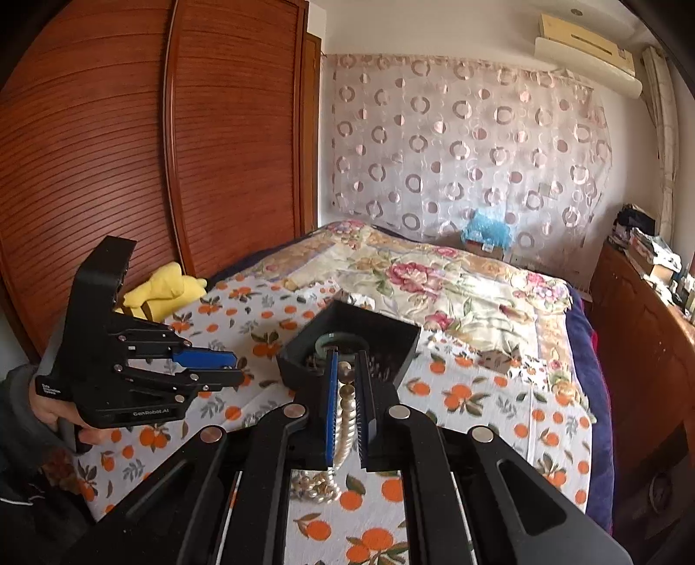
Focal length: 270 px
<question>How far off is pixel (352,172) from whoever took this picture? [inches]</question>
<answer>The camera is 83.4 inches from pixel (352,172).</answer>
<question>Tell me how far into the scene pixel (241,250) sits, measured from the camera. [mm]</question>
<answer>1136 millimeters.</answer>
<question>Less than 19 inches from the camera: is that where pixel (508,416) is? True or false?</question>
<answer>true</answer>
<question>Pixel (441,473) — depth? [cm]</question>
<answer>Close to 5.2 centimeters.</answer>
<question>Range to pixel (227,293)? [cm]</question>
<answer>Depth: 48.2 centimeters.</answer>
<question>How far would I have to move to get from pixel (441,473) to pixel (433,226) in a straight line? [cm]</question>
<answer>About 214.7 centimeters, straight-line.</answer>
